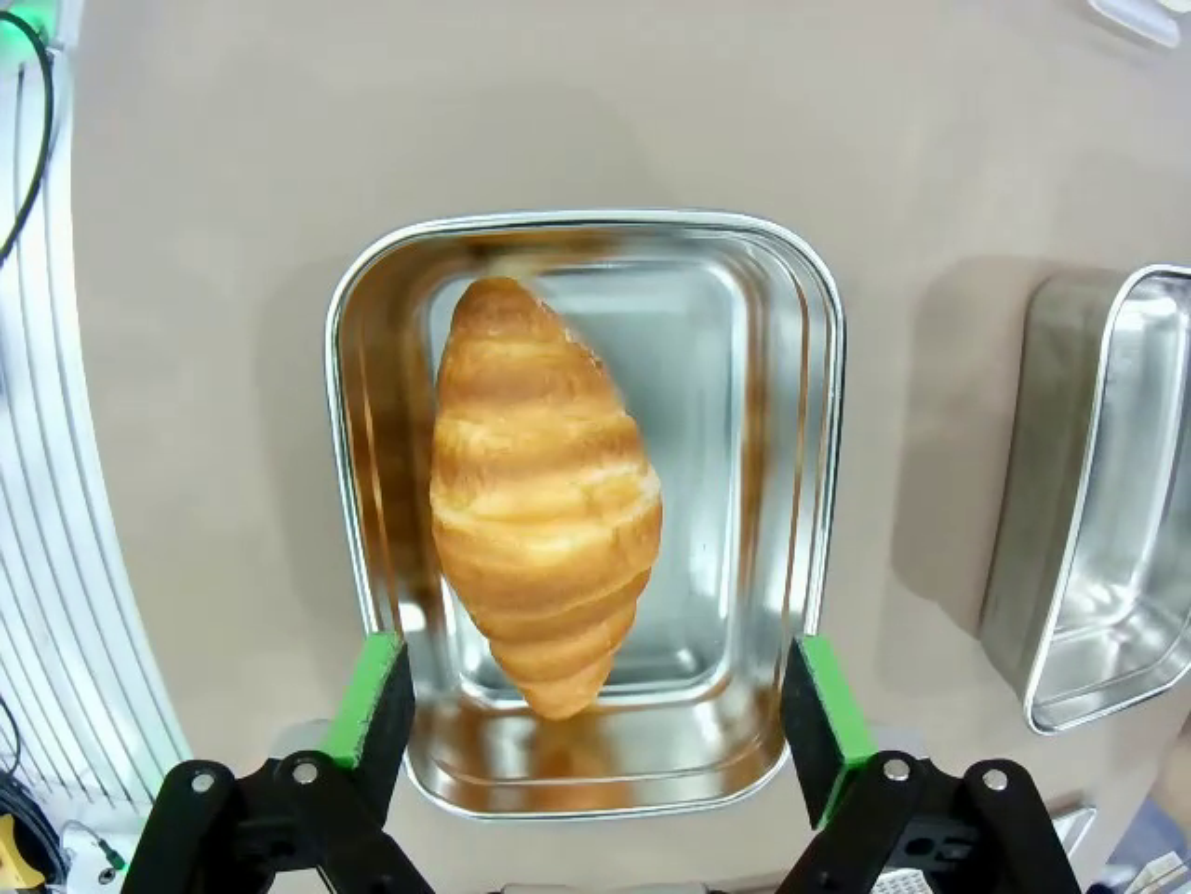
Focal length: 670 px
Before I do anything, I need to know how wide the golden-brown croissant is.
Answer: 66 mm
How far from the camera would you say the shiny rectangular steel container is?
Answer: 213 mm
